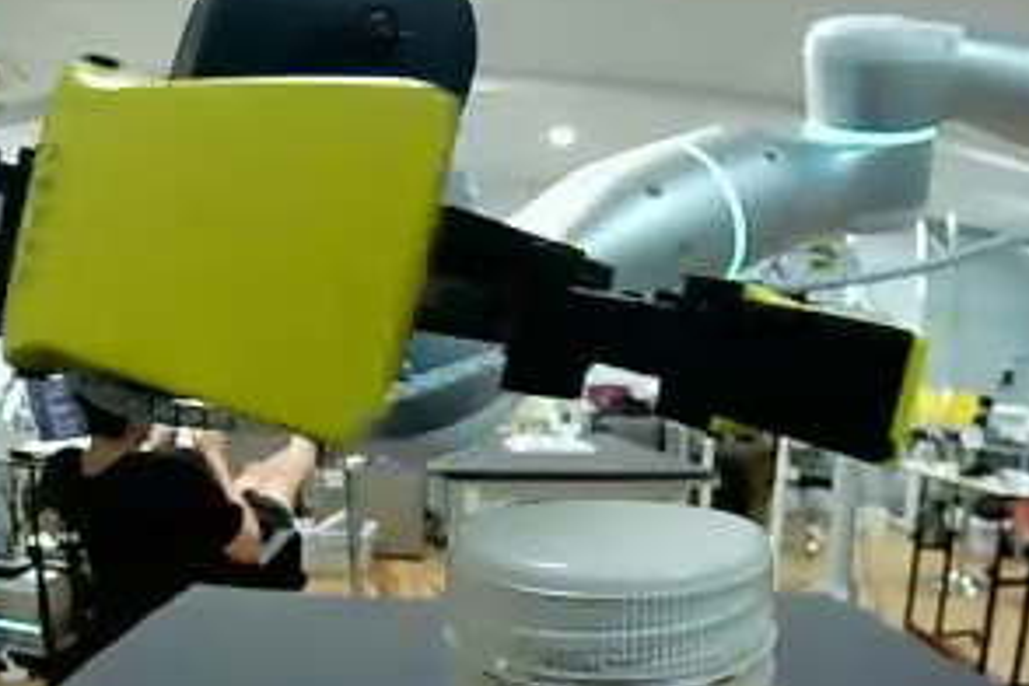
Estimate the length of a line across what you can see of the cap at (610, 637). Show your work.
Physical size ≈ 4.1 cm
Opposite edges: (442, 637), (775, 637)
Size in the image = 775 - 442 = 333 px
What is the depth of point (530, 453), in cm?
187.3
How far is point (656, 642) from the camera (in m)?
0.080
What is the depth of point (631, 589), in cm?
8.0
